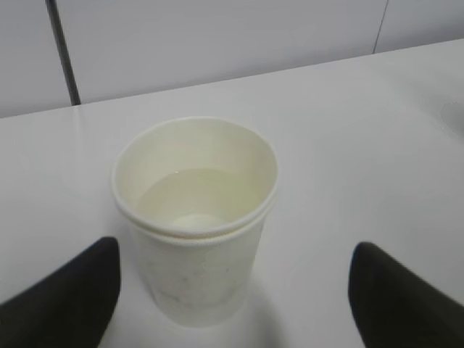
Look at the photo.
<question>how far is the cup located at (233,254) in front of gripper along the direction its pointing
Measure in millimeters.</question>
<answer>15</answer>
